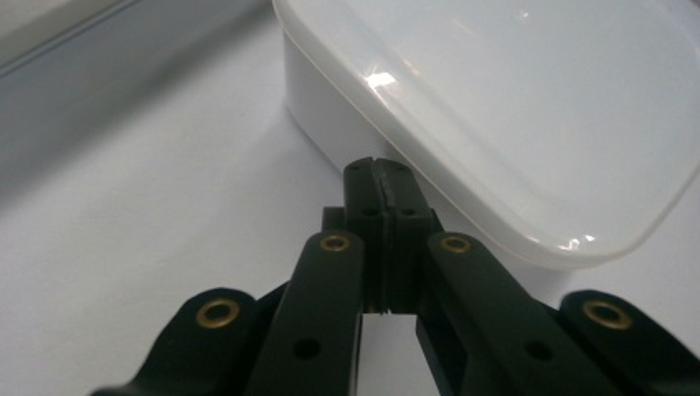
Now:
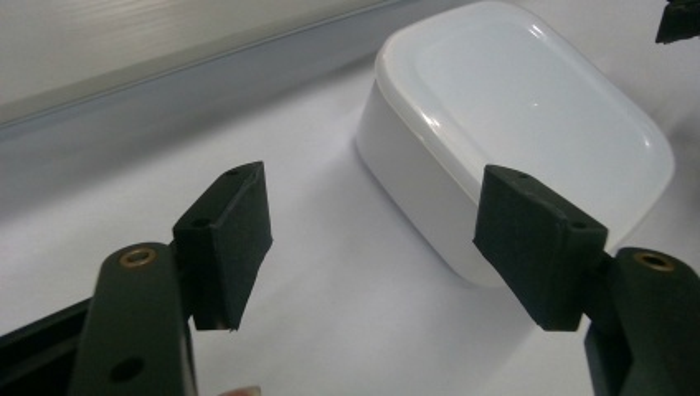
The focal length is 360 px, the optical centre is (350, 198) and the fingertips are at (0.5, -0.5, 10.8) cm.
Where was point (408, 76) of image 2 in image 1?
[333, 7]
